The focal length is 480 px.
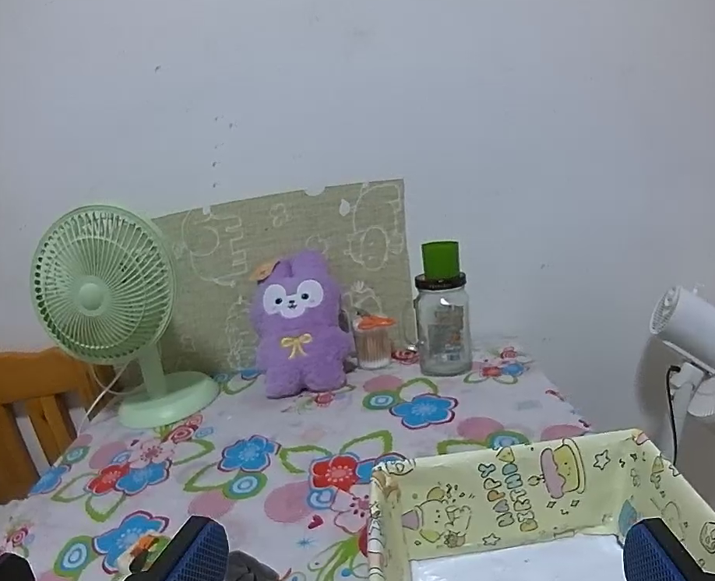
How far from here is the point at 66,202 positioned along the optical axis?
743 mm

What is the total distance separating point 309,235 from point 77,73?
542 millimetres

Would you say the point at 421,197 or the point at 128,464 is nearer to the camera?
the point at 128,464

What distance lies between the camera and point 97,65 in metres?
0.695

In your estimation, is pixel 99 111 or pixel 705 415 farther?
pixel 99 111

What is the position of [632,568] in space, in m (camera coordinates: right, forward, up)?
(0.063, 0.083, -0.063)

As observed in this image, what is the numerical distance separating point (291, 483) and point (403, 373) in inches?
11.10

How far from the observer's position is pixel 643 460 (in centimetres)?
26.6

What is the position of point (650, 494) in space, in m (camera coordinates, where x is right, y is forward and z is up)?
(0.190, 0.248, -0.127)

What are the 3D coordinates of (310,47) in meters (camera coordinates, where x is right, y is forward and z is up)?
(-0.086, 0.704, 0.394)

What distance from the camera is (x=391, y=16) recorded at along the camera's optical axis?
2.273ft

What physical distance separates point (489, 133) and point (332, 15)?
322 millimetres

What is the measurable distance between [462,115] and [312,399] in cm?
49.4

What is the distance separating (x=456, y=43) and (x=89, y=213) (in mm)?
590

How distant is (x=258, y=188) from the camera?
2.464 ft

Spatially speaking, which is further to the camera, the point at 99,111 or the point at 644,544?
the point at 99,111

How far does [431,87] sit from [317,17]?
22.2cm

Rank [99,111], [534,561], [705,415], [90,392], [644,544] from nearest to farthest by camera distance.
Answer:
[644,544], [534,561], [705,415], [99,111], [90,392]

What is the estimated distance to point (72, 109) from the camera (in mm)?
709

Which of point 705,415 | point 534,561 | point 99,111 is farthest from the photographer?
point 99,111

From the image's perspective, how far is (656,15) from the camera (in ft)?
2.203

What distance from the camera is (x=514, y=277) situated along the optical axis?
780mm

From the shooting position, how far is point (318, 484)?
442 millimetres
